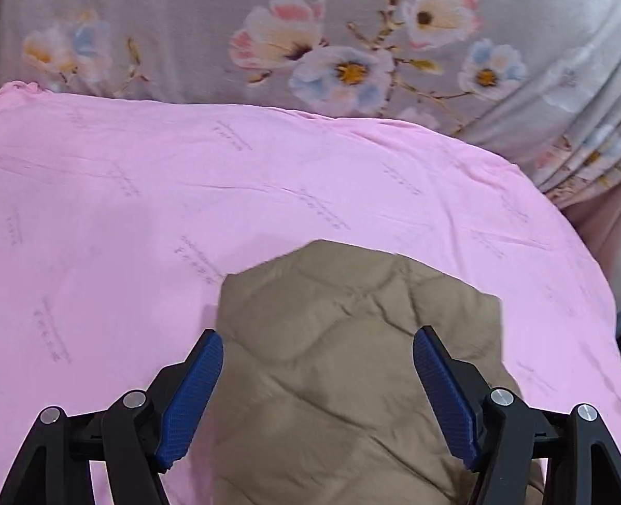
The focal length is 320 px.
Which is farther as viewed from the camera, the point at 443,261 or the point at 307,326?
the point at 443,261

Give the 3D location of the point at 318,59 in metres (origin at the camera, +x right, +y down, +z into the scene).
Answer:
(0.014, -0.390, 0.569)

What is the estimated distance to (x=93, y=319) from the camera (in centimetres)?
32.5

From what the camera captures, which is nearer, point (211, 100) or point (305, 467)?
point (305, 467)

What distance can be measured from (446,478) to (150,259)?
425mm

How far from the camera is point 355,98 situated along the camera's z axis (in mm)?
659

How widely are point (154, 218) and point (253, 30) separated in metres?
0.393

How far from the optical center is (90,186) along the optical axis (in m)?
0.450

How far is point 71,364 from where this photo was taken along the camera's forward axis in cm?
28.1

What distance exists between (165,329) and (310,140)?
46.1cm

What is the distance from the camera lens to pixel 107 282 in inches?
14.35

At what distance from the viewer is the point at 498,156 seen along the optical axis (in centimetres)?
72.0

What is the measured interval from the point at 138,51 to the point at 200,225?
42.2 centimetres

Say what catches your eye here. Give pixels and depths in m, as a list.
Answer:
- tan quilted jacket [360,402]: 0.214 m
- grey floral cover [370,24]: 0.490 m

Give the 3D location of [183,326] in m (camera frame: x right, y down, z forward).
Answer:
(-0.153, 0.089, 0.359)

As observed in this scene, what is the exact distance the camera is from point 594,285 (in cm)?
60.7

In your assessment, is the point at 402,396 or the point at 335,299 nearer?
the point at 402,396

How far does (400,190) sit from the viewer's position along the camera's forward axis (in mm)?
611
